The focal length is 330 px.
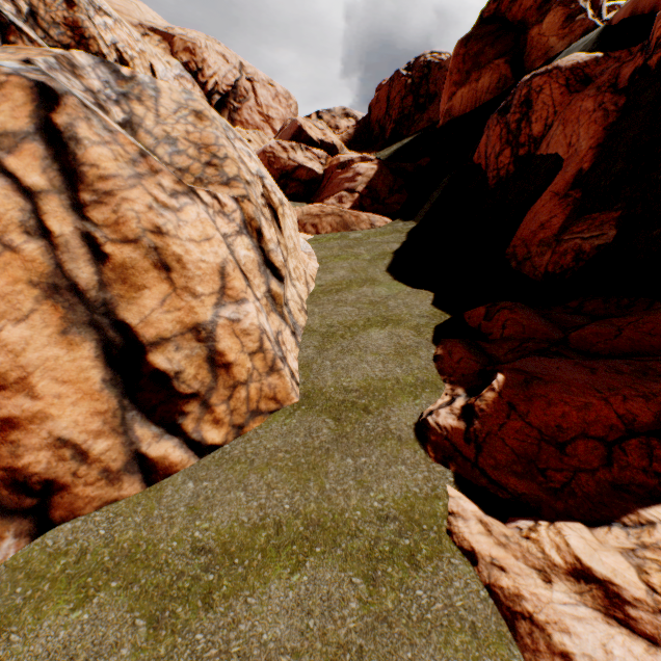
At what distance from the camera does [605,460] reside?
19.0ft

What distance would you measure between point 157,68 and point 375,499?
67.2 meters

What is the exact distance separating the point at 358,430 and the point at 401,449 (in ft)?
3.20

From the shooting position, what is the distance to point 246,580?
4.87m

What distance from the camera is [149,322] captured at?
633cm

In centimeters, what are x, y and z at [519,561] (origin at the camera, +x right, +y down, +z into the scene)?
(271, 333, 479)

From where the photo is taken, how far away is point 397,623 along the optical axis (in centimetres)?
439

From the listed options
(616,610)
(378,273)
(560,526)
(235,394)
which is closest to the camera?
(616,610)

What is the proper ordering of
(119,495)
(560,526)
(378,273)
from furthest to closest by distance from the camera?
(378,273), (119,495), (560,526)

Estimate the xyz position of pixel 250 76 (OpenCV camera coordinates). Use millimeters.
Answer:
(-15707, -50138, 65623)

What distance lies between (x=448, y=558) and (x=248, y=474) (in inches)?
144

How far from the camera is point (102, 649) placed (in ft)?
14.1

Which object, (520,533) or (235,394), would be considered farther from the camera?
(235,394)

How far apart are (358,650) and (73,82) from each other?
454 inches

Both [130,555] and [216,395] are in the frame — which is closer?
[130,555]

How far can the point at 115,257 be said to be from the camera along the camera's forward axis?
6.11 m

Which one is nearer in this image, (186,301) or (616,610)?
(616,610)

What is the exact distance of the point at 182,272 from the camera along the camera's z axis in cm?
682

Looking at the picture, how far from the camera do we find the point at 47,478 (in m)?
5.34

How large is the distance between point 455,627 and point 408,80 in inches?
2185

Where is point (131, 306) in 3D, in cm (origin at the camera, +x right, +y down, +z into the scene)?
(-370, -45, 618)

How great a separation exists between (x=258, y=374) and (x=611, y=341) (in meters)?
8.14

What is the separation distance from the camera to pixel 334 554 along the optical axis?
5117 millimetres
